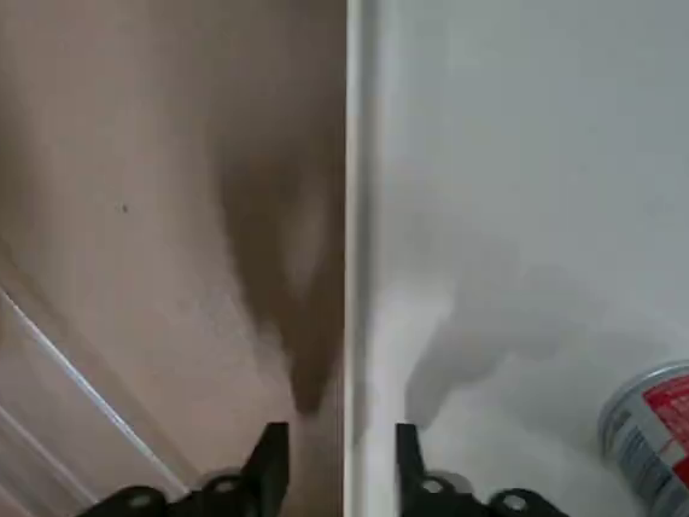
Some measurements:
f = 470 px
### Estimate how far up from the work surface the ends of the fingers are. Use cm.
2.0 cm

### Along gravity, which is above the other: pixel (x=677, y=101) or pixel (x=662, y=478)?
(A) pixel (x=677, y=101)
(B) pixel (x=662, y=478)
(B)

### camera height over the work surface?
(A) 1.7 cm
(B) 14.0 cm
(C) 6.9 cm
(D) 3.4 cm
(B)

